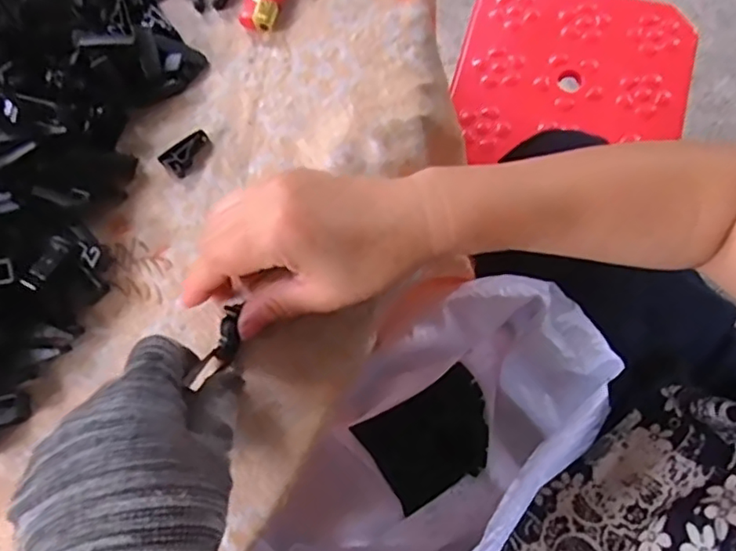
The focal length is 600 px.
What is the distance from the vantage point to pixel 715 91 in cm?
106.3

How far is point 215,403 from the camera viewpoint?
28.0 cm

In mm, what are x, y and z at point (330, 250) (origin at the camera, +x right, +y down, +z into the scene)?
(-17, -12, 278)

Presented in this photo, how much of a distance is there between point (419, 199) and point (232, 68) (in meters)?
0.157

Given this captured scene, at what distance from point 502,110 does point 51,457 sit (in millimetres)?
577

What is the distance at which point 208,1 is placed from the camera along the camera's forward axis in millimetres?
380

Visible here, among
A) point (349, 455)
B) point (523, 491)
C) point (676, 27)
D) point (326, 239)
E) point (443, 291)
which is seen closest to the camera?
point (326, 239)

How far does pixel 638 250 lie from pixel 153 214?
27.7cm

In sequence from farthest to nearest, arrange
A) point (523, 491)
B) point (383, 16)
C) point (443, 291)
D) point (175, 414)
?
point (443, 291), point (523, 491), point (383, 16), point (175, 414)

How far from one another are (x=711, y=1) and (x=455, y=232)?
3.516ft

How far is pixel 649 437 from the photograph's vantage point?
39.8 cm

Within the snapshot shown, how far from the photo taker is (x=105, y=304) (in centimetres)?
33.8

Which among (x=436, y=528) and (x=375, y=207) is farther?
(x=436, y=528)

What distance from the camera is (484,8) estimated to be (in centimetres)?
69.7

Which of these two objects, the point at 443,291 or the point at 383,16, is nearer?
the point at 383,16

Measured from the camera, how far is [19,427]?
32.1 cm

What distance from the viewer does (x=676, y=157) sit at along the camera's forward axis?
32.9 cm

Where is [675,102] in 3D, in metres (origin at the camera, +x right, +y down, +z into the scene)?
(0.339, -0.191, 0.642)

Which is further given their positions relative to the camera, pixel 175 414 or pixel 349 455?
pixel 349 455

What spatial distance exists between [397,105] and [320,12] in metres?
0.080

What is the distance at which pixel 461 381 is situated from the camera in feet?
3.031

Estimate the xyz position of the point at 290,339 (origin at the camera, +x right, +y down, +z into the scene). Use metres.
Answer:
(-0.041, 0.034, 0.324)

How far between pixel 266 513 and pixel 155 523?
0.091 m
